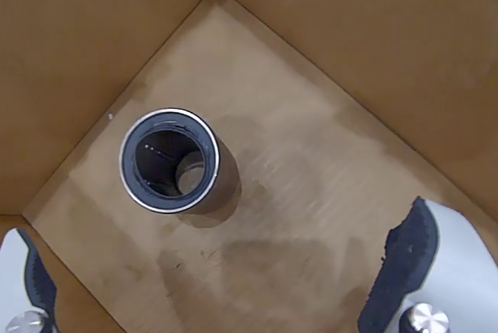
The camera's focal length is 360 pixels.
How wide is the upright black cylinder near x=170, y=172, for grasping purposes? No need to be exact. about 5 cm
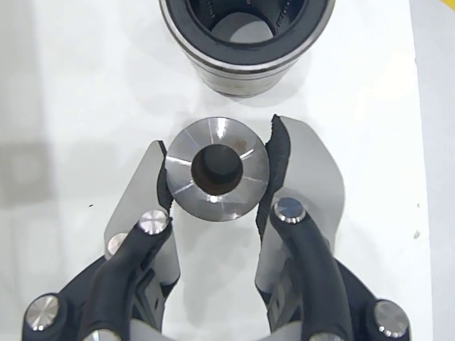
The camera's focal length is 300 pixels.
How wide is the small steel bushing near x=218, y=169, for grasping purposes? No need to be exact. about 3 cm
